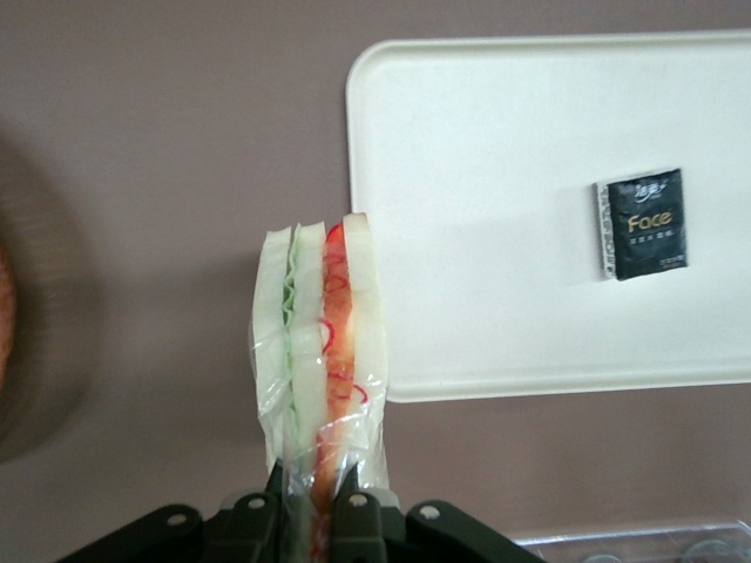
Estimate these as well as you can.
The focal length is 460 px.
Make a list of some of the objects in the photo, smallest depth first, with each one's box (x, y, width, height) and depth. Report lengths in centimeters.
black face wipe packet: [595, 169, 93, 111], 31.6 cm
brown round object: [0, 247, 16, 141], 32.7 cm
white tray: [347, 32, 404, 369], 33.8 cm

